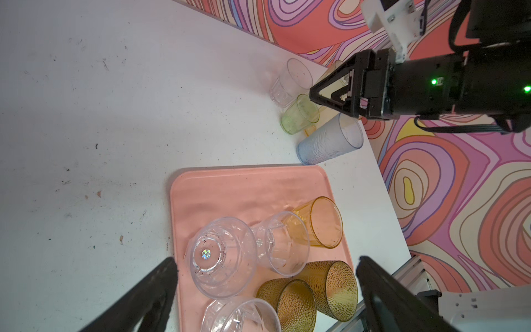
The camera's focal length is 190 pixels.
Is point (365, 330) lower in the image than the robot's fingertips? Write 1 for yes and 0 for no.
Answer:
1.
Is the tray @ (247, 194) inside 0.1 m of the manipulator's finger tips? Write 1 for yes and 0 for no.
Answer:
0
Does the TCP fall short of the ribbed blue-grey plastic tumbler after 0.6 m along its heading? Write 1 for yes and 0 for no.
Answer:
0
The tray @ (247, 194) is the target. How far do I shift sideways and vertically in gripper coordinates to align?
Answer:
Move 0.036 m to the left and 0.126 m down.
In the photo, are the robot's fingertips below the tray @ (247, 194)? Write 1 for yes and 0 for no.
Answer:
1.
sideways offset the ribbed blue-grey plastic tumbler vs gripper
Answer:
It's 0.146 m to the right.
